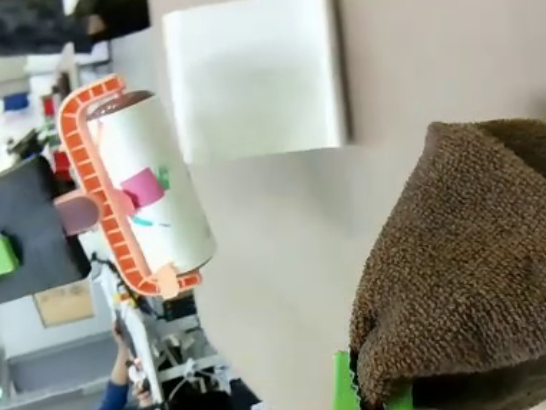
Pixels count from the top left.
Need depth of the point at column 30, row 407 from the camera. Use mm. Around 4503 millimeters.
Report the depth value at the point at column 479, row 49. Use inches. Around 9.0 inches.
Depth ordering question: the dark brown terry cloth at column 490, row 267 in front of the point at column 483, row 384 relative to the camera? Yes.
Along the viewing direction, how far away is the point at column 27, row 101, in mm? Around 4810 millimeters.
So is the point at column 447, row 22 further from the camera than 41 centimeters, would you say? No.
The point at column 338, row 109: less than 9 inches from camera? No.
